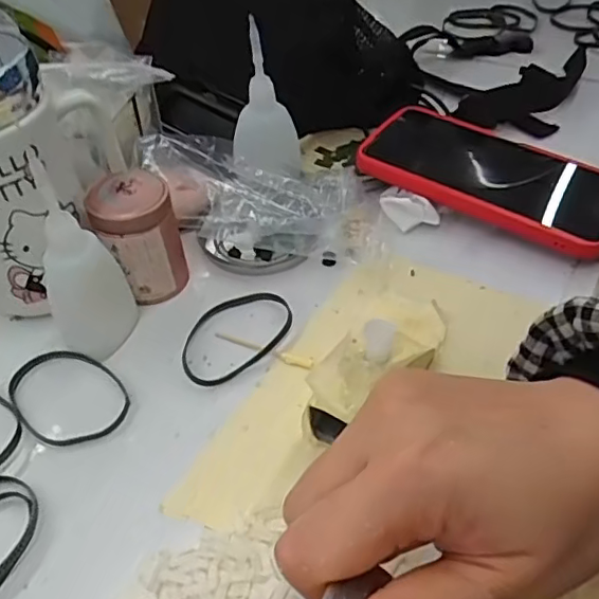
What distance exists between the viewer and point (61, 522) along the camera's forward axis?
26.6cm

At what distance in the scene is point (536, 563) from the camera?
0.535ft

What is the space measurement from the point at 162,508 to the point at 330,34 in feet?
1.117

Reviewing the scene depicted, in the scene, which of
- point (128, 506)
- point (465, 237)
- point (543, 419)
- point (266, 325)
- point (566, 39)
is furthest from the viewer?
point (566, 39)

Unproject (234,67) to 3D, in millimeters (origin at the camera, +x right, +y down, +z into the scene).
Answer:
(-53, -190, 499)

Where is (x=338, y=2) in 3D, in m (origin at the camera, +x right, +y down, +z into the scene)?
(0.028, -0.218, 0.448)

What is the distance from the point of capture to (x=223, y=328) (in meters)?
0.341

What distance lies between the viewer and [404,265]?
0.366 m

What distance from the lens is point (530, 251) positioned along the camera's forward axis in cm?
37.6

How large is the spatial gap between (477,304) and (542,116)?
21.7cm

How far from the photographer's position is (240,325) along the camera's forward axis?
34.4 centimetres

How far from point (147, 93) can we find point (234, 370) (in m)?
0.214

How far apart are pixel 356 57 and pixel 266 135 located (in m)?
0.113

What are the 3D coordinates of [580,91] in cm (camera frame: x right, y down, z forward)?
(23.2, -17.2, 50.1)

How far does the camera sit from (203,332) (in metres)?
0.340

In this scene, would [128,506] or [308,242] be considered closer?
[128,506]

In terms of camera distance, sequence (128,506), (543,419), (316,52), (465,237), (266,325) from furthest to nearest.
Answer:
(316,52) > (465,237) > (266,325) > (128,506) > (543,419)

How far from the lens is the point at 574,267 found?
0.364 m

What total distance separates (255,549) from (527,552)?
12.3cm

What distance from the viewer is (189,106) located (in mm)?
473

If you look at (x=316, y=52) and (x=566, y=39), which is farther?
(x=566, y=39)

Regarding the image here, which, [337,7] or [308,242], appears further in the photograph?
[337,7]
